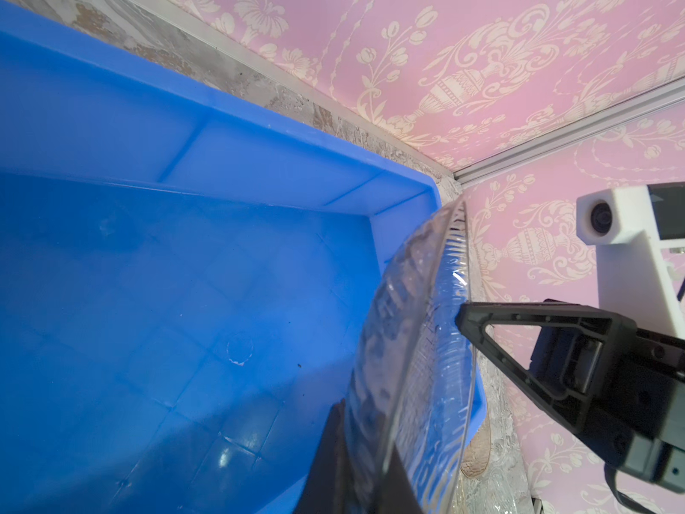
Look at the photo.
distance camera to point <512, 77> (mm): 417
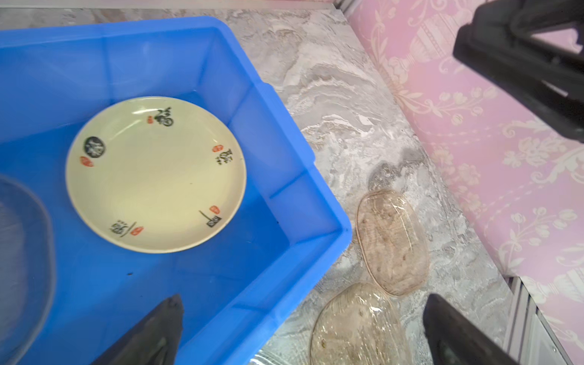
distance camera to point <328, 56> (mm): 481
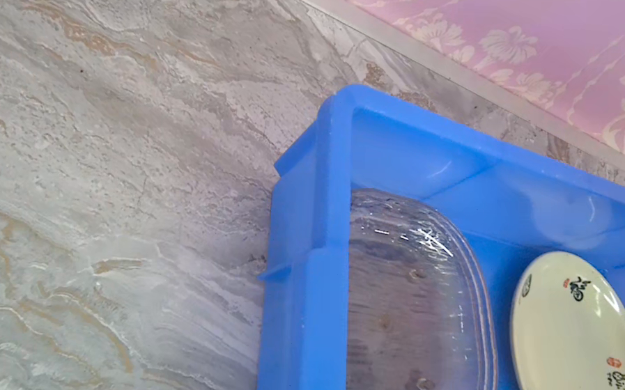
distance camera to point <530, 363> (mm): 349
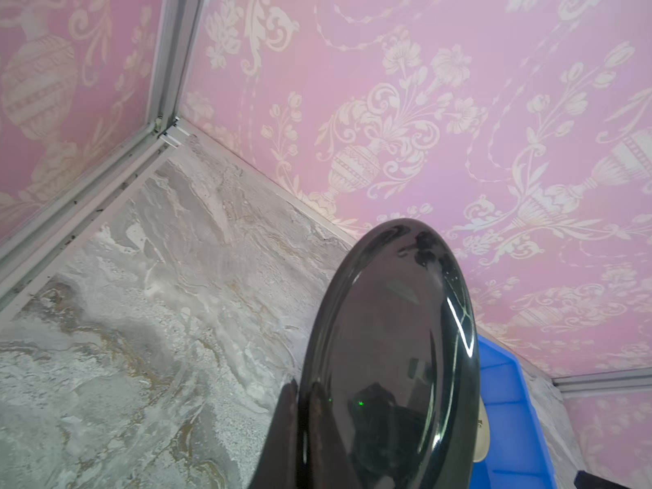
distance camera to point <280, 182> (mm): 541
